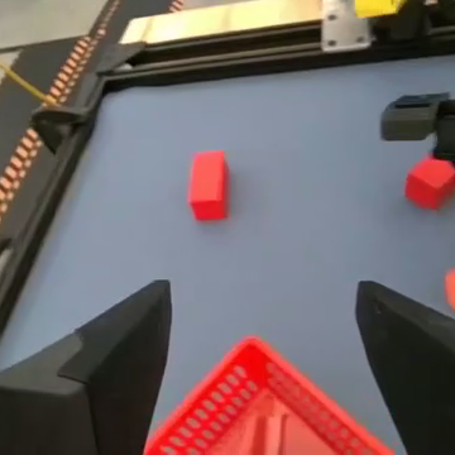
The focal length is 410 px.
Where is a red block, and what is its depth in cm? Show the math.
Position in the image: (207, 171)
Edge pixels: (207, 220), (209, 152)
Span in the image = √((209 − 207)² + (220 − 152)²) = 68 px
Physical span ≈ 6.5 cm
Depth = focal length × physical span ÷ span in the image = 410 × 6.5 ÷ 68 = 39.2 cm
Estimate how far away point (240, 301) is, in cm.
33.0
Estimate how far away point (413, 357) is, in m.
0.078
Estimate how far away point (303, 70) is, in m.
0.468
